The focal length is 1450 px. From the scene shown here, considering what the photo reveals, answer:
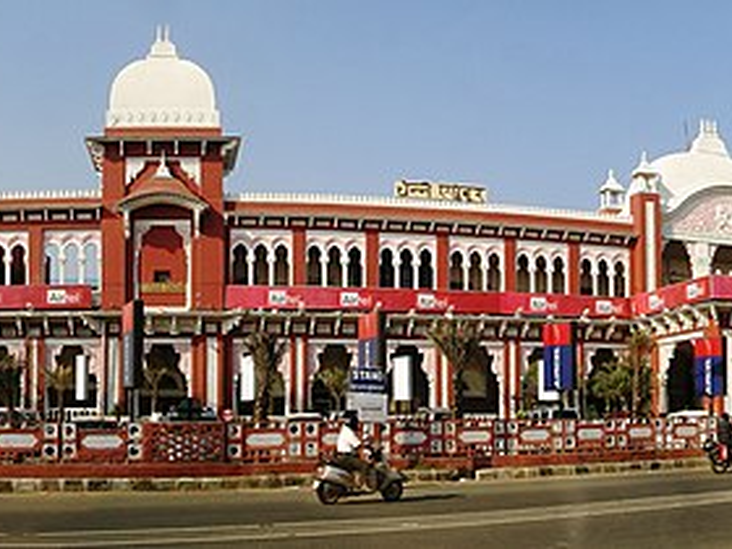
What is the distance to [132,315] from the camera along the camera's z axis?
3332cm

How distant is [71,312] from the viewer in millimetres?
50128

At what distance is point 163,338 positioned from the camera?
50577 mm

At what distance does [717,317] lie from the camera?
51047 mm

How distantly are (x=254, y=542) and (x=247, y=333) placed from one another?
33146mm

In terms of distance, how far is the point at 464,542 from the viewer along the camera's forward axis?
17.7 m

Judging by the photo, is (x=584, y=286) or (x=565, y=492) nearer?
(x=565, y=492)

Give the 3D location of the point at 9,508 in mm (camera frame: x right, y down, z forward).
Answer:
(-5992, 3930, 24367)

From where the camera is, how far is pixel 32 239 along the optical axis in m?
51.8

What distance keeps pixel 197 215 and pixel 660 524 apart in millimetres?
32425

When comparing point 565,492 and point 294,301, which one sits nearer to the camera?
point 565,492

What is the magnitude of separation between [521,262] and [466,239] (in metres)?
2.66

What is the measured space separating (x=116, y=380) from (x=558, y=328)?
16.1 m

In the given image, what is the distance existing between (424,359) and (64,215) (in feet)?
46.0

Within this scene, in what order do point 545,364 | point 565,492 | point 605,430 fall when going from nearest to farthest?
point 565,492 → point 605,430 → point 545,364

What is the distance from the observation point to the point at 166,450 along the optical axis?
29526 millimetres

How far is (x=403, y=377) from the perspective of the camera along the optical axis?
34.1 m

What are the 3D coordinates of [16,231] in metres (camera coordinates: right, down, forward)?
(-12.50, -1.54, 51.96)

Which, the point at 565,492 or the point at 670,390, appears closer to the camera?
the point at 565,492

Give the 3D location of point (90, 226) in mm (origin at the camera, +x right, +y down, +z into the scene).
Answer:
(-9839, -1726, 51751)

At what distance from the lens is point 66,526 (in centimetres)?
2061

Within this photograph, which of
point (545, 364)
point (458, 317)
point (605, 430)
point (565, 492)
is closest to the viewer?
point (565, 492)

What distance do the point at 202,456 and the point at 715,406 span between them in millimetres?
27191
